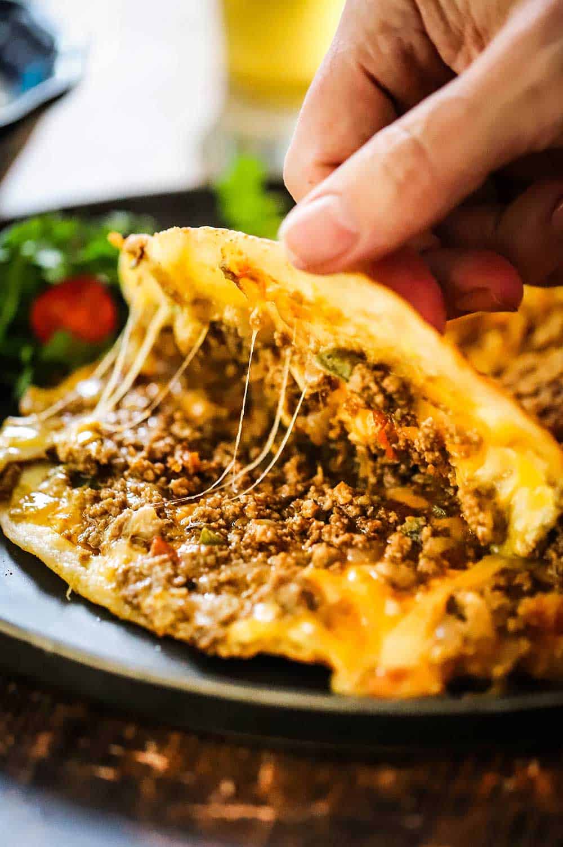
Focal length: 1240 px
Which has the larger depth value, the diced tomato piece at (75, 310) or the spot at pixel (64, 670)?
The diced tomato piece at (75, 310)
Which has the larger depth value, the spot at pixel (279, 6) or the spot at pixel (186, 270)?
The spot at pixel (279, 6)
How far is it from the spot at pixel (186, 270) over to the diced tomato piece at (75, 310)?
8.4 centimetres
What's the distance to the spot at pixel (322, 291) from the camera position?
24.5 centimetres
